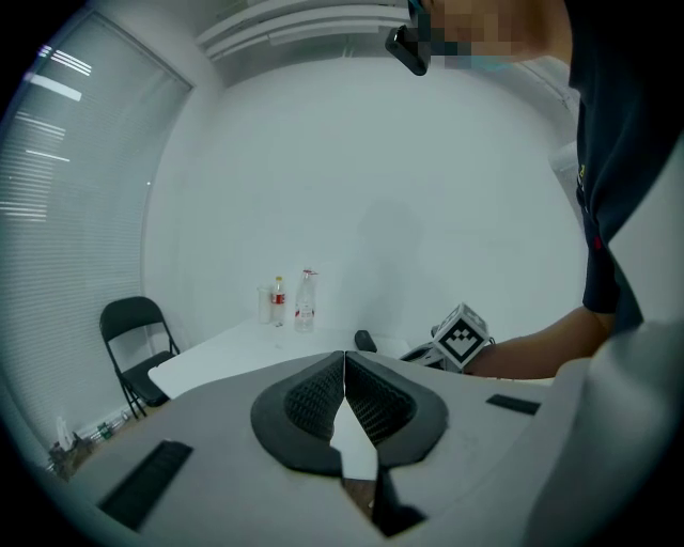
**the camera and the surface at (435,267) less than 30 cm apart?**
no

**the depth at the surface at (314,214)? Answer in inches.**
29.3

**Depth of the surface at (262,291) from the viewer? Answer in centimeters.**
75.1

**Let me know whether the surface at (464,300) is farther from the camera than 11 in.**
yes

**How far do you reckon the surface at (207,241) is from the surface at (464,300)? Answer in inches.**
58.6

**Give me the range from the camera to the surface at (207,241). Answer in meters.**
0.830

